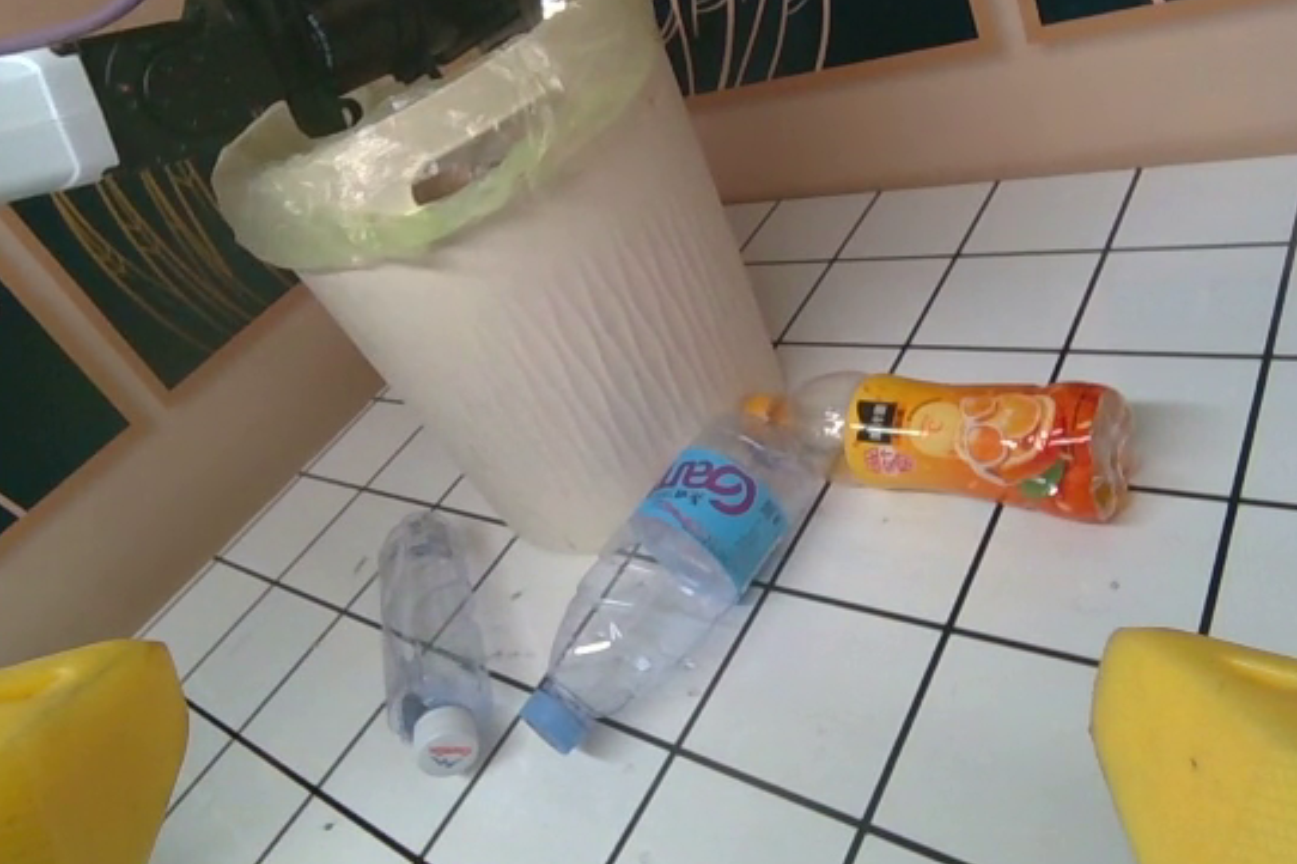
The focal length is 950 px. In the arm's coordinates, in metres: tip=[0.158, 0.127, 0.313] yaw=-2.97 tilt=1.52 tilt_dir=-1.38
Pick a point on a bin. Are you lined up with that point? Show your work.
Bin: pixel (544, 350)
Going straight down, the gripper lands: below the image
Offset right in the image ~ -0.108 m
Offset up in the image ~ 0.362 m
Image right, in the arm's axes = (cos(yaw), sin(yaw)) = (cos(-2.97), sin(-2.97)) = (-0.985, -0.171)
Image up, in the arm's axes = (-sin(yaw), cos(yaw)) = (0.171, -0.985)
Move = offset right * image right + offset up * image up = -0.108 * (-0.985, -0.171) + 0.362 * (0.171, -0.985) = (0.168, -0.338) m
New position = tip + move = (0.158, 0.127) + (0.168, -0.338) = (0.326, -0.211) m
Distance to move = sqrt(0.168**2 + (-0.338)**2) = 0.377 m
Lined up (within 0.02 m)? 0.377 >= 0.02, so no
